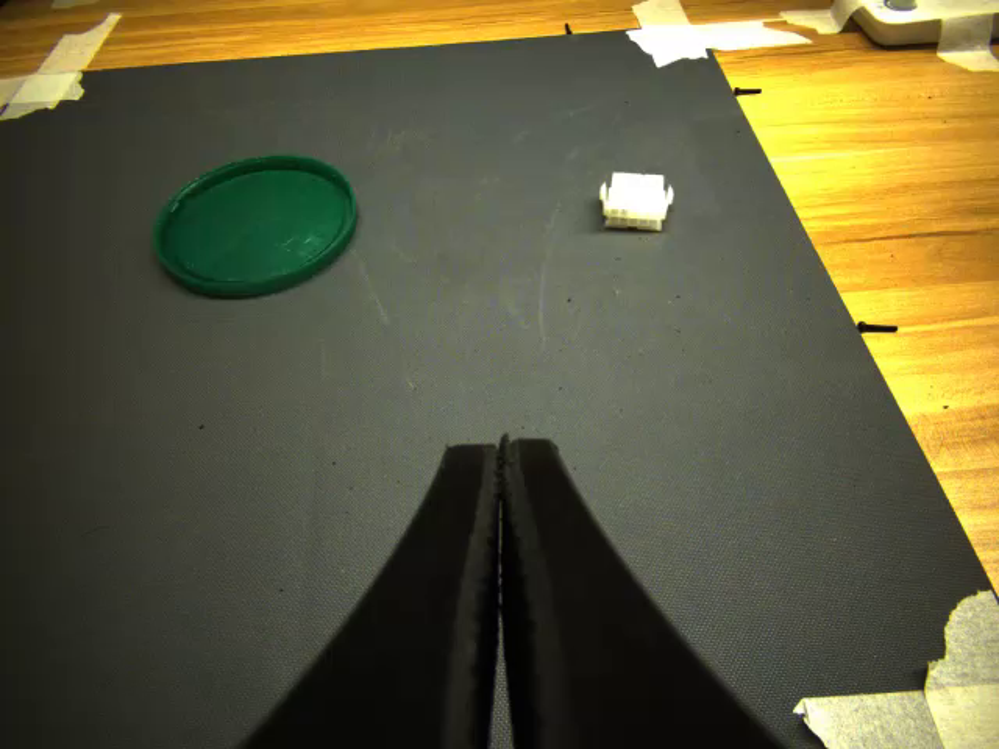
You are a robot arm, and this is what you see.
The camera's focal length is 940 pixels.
Operator: If the right half of the photo were blacked out, could you still see the lid?
Robot: yes
Operator: After a quarter turn counterclockwise, is the lid below or above the white terminal?
Robot: below
